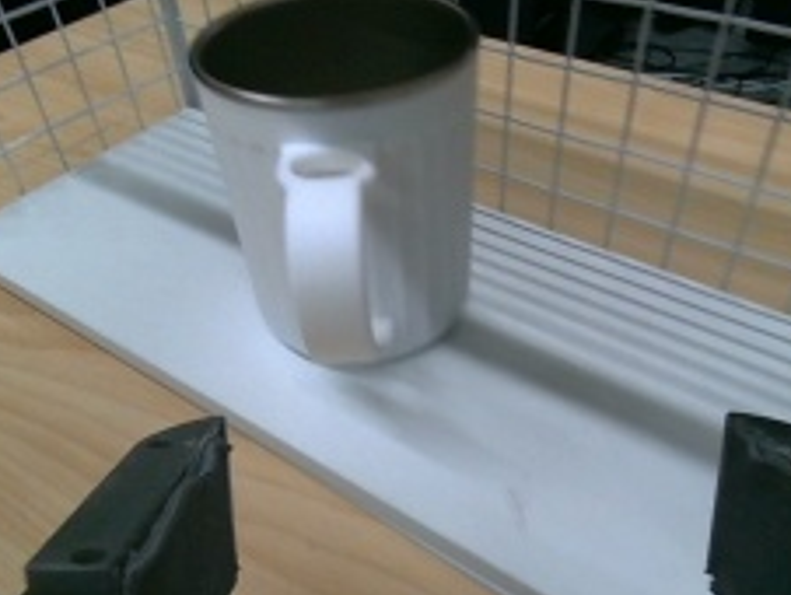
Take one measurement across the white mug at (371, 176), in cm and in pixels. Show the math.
Physical size ≈ 7.5 cm
Edges: (225, 176), (470, 176)
Apparent size = 470 - 225 = 245 px
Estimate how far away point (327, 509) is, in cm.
25.4
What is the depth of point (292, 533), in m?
0.25
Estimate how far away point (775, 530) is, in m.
0.09
